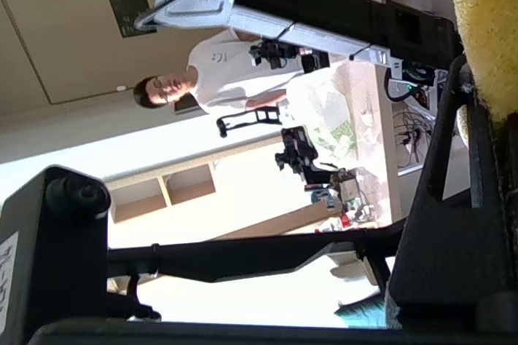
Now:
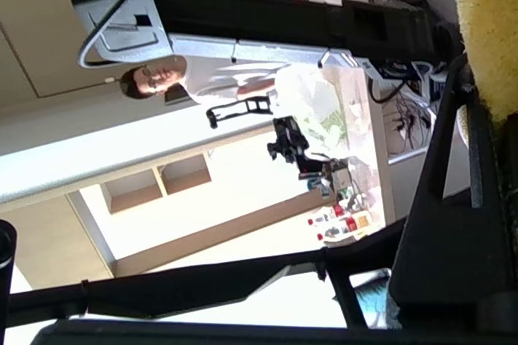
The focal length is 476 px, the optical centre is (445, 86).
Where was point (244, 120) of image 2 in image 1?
[253, 130]
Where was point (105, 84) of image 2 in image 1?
[117, 92]
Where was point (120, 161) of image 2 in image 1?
[129, 168]
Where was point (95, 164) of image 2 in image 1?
[104, 171]
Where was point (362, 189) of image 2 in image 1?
[370, 200]
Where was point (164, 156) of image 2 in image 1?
[172, 164]
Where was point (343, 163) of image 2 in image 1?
[351, 173]
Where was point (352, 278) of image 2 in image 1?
[386, 260]
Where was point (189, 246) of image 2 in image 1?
hidden
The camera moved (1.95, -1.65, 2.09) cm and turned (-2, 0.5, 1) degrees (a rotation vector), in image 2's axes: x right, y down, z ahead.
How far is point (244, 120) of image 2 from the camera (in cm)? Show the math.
Same point in image 1: (253, 130)
Lens distortion: small
Without the rotation = (253, 130) rotated by (2, -0.5, -1) degrees = (249, 117)
Parallax in x = 249 − 244 = 5 px, too small to triangulate
Depth ≈ 270.0 cm
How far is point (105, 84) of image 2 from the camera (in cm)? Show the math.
Same point in image 1: (117, 92)
Lens distortion: small
Without the rotation = (117, 92) rotated by (2, -0.5, -1) degrees = (111, 81)
Parallax in x = 111 − 105 = 6 px, too small to triangulate
Depth ≈ 314.2 cm
